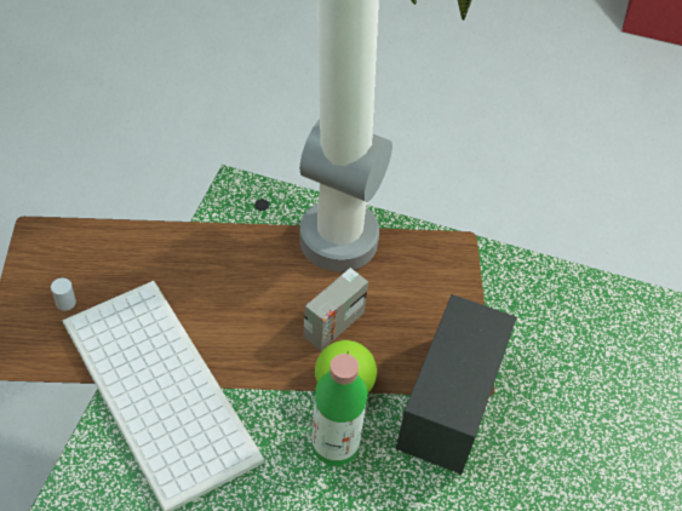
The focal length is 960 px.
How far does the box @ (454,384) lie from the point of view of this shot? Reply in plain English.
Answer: From where the picture was taken, the box @ (454,384) is about 1.11 metres away.
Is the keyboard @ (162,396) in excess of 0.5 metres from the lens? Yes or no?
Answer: Yes
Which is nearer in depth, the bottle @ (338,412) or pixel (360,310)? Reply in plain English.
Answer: In the depth comparison of the bottle @ (338,412) and pixel (360,310), the closer one is the bottle @ (338,412).
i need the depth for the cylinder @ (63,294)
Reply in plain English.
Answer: The estimated depth of the cylinder @ (63,294) from the camera is 1.22 metres.
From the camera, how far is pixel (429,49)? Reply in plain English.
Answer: Pixel (429,49) has a depth from the camera of 2.60 metres.
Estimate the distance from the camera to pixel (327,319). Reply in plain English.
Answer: The photo places pixel (327,319) at a depth of 1.19 metres.
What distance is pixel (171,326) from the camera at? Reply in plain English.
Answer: The distance between the lens and pixel (171,326) is 1.23 metres.
